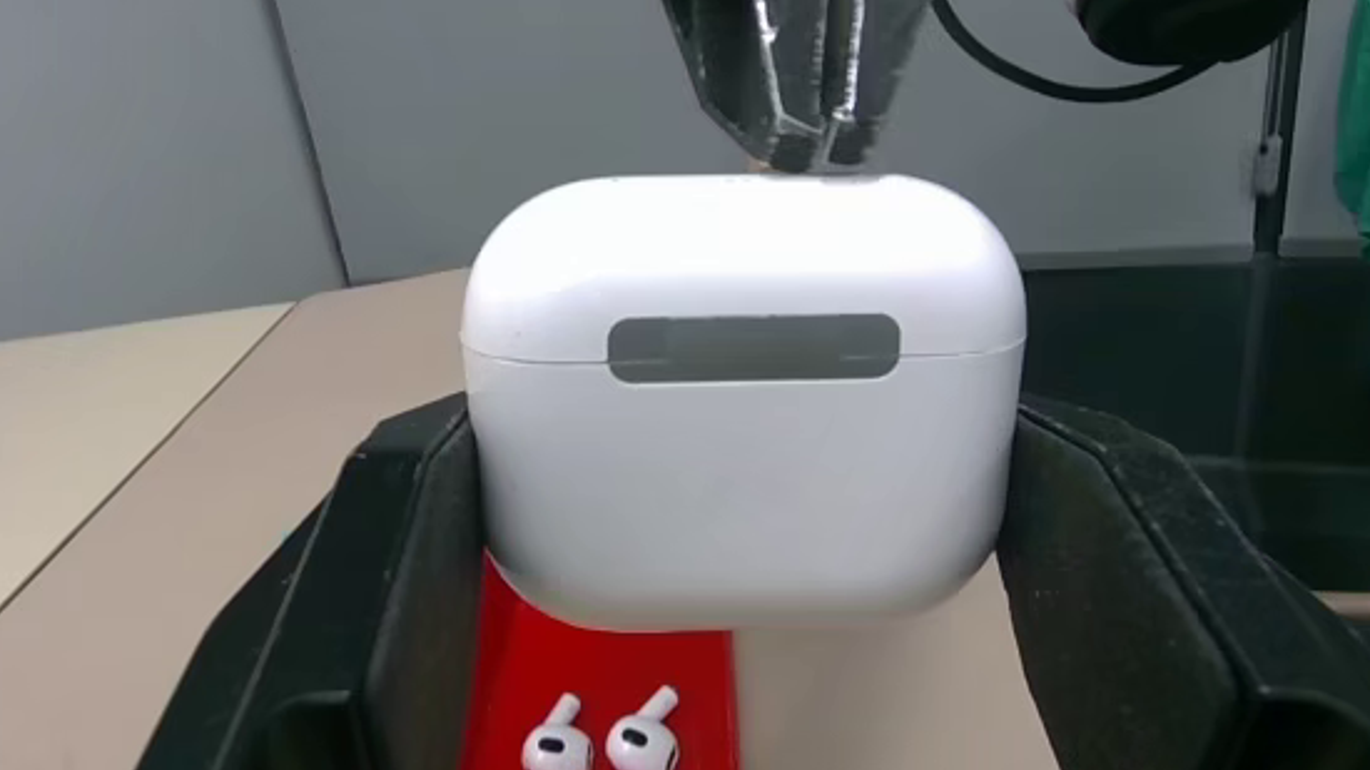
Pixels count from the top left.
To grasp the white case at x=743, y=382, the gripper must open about 4.8 centimetres.
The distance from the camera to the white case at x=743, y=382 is 8.2 centimetres.
